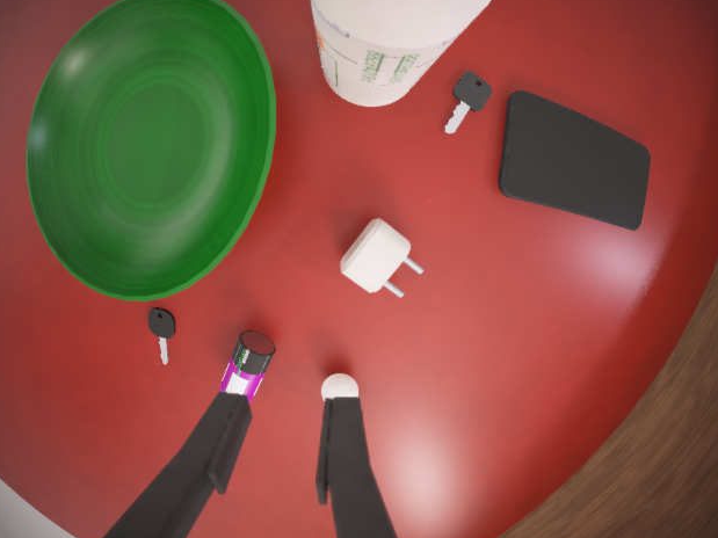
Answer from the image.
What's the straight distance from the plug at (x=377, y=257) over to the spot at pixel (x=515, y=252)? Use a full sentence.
The actual distance between the plug at (x=377, y=257) and the spot at pixel (x=515, y=252) is close to 10.4 centimeters.

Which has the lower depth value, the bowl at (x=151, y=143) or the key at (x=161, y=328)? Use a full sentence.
Of the bowl at (x=151, y=143) and the key at (x=161, y=328), nearest the camera position is the bowl.

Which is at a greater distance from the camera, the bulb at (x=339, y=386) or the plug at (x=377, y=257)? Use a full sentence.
Checking the bulb at (x=339, y=386) against the plug at (x=377, y=257), the farther from the camera turns out to be the bulb.

